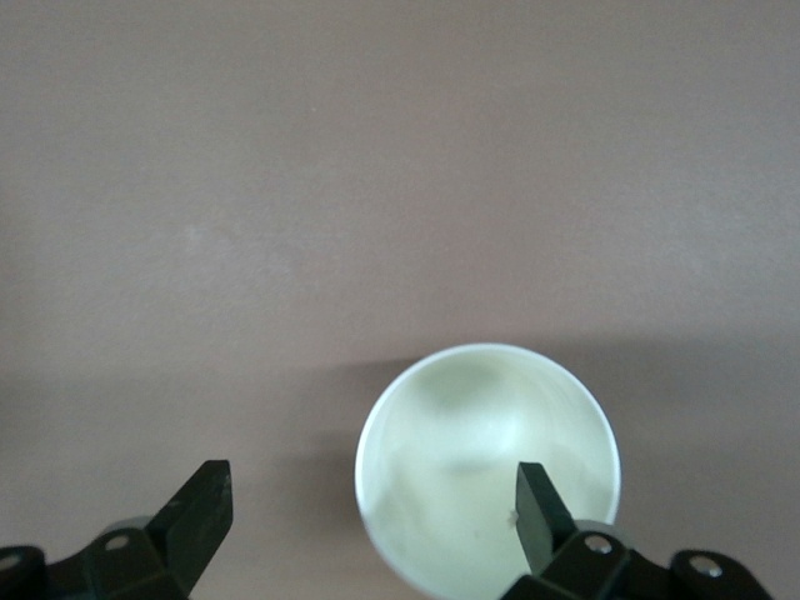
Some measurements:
Input: In image terms, is the cup seen at [488, 463] left of the end effector?
A) Yes
B) No
Output: B
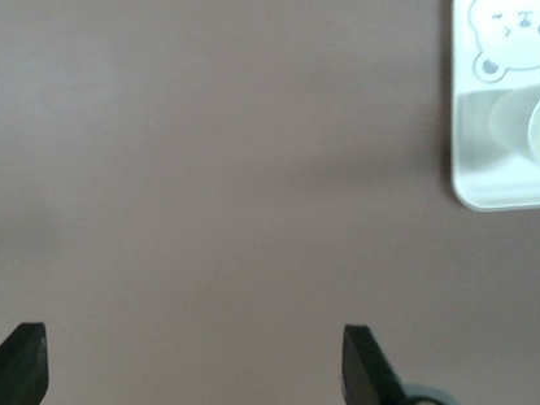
Input: In image terms, is the tray seen at [535, 188] left of the end effector?
A) No
B) Yes
Output: A
